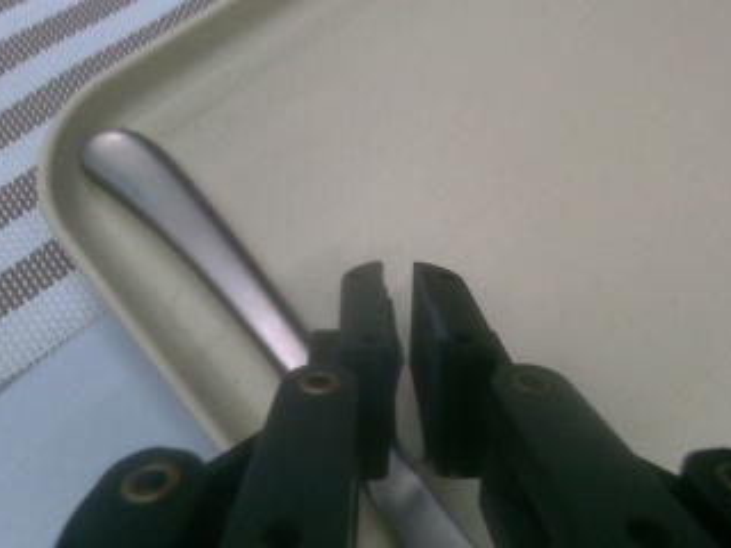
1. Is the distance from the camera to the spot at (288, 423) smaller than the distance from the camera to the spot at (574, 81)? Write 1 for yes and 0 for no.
1
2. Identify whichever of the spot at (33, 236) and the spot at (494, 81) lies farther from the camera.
the spot at (494, 81)
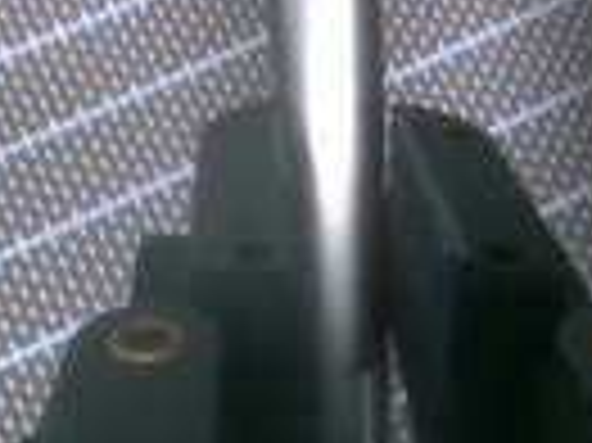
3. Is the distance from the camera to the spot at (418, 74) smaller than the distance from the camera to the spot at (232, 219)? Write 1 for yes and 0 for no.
0
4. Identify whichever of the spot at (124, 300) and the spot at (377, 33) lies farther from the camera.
the spot at (124, 300)
